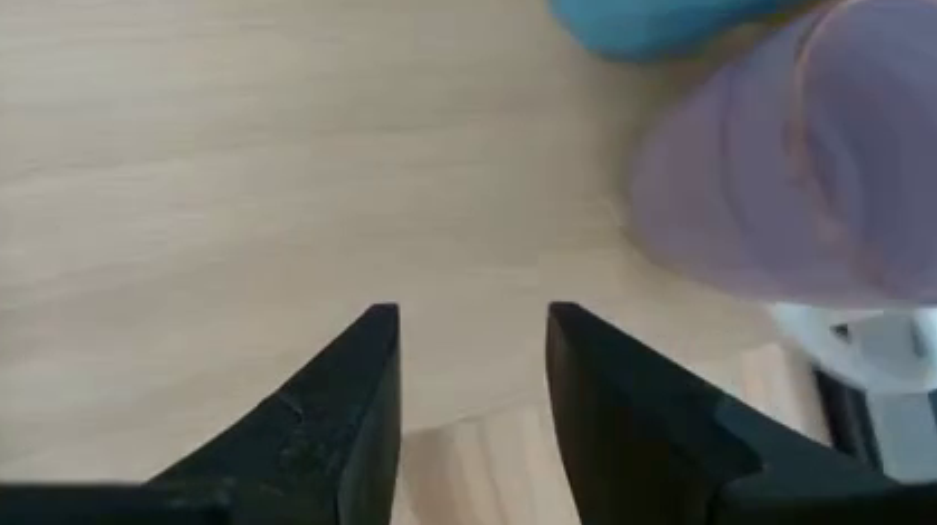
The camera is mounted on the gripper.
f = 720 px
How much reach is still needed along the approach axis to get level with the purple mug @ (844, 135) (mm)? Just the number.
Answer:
131
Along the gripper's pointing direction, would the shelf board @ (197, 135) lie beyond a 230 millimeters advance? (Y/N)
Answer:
N
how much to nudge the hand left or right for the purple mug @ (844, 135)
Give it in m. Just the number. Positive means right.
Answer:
0.130
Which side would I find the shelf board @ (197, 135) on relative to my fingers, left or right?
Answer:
left
